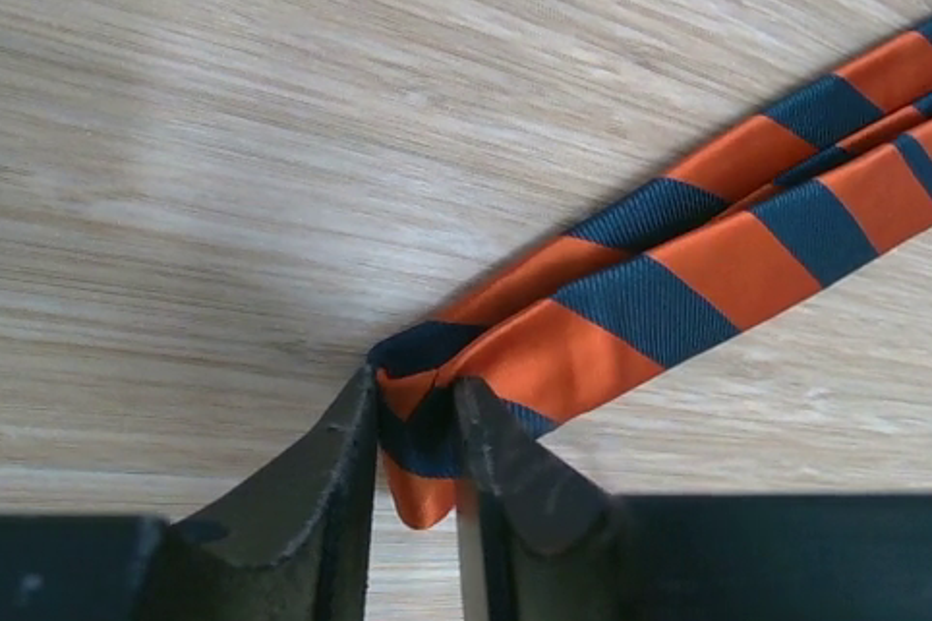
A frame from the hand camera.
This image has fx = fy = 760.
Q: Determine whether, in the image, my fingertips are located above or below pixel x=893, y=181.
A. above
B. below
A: B
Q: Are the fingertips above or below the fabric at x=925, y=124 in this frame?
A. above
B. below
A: B
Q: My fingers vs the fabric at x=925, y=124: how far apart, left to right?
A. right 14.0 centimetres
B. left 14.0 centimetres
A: A
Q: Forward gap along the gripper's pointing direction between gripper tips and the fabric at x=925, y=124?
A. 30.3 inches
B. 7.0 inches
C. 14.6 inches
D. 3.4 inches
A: D
